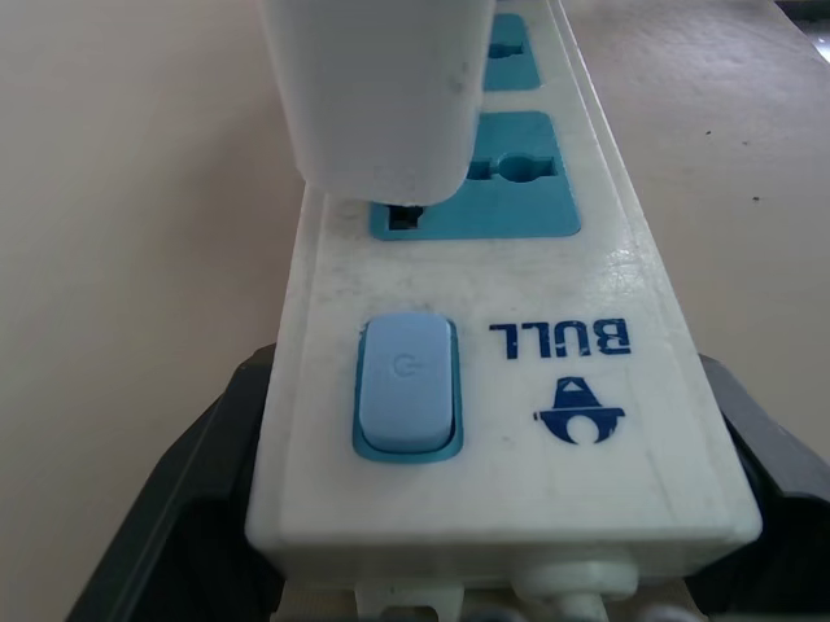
the light blue switch at x=405, y=391 - width - 0.011 meters
distance from camera to the white power strip at x=537, y=512 - 0.056 meters
the light blue switch at x=405, y=391 distance from lens - 0.062 meters
the light blue switch at x=405, y=391 length - 0.018 meters
estimated 3D distance, the white power strip at x=537, y=512 to the light blue switch at x=405, y=391 - 0.020 meters
